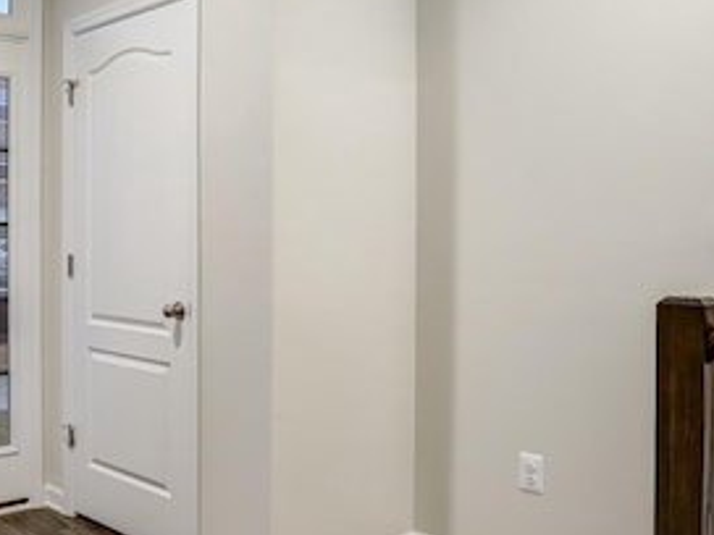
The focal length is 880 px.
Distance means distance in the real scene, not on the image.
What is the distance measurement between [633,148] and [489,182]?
1.62ft

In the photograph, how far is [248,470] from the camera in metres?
2.86

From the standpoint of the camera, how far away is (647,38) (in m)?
2.70

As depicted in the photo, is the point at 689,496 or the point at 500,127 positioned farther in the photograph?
the point at 500,127

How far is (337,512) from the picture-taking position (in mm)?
3002

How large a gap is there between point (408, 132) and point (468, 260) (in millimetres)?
513

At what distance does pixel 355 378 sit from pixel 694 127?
1306 mm

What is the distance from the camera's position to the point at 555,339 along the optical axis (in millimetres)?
2913

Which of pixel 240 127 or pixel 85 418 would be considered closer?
pixel 240 127

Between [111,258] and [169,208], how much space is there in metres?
0.41

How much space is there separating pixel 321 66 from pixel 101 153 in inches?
41.5

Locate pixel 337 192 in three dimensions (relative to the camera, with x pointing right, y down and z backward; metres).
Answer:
(-0.07, -0.25, -2.95)

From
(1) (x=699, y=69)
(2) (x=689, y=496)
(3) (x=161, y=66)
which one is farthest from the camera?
(3) (x=161, y=66)

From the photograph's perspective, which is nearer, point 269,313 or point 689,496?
point 689,496

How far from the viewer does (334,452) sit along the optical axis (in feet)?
9.81

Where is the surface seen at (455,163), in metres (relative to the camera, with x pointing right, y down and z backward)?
(0.33, -0.37, -3.13)

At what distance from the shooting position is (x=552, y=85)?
2.89 meters

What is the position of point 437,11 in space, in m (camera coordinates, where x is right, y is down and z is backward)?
(0.28, -0.92, -3.17)

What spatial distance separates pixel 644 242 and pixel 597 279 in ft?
0.59

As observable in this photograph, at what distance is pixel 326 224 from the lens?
2.92 m

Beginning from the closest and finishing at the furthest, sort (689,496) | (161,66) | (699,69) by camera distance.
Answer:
(689,496) < (699,69) < (161,66)

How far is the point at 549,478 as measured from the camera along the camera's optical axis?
295 cm

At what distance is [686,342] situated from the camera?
1.54 meters
